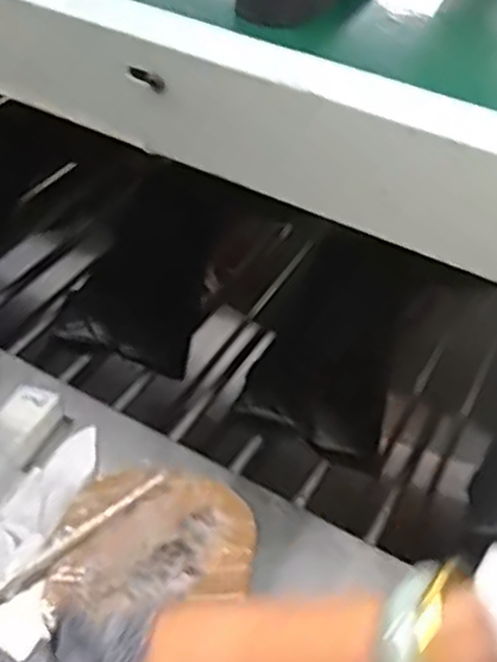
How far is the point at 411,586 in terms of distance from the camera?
0.29 metres

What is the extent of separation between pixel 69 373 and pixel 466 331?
0.54 m

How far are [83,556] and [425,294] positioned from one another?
430mm

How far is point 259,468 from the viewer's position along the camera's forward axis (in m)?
0.94

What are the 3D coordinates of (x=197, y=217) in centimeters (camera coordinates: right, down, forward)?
(-5.1, -11.6, 79.3)

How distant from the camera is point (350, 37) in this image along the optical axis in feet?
1.76

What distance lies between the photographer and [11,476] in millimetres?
644

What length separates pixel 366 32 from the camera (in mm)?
529

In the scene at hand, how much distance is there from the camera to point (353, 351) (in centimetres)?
81.2

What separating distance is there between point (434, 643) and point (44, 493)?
1.340ft

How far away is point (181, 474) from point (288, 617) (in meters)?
0.34

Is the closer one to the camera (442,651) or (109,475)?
(442,651)

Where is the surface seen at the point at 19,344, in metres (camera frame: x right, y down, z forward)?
(-0.234, 0.013, 0.813)

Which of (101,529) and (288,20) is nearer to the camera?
(288,20)

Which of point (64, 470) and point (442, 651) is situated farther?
point (64, 470)

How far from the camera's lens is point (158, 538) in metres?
0.60

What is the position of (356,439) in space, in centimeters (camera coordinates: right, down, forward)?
(11.4, 11.4, 84.2)

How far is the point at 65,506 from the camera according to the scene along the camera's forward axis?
0.62 metres

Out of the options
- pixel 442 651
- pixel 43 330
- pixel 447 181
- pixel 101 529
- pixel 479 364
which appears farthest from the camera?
pixel 479 364

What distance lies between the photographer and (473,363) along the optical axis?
105.5 centimetres

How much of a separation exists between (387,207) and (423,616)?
22.9cm

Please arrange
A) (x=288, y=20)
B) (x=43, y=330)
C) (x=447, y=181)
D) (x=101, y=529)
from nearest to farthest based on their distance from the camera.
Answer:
(x=447, y=181) → (x=288, y=20) → (x=101, y=529) → (x=43, y=330)

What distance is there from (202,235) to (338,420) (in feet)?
0.79
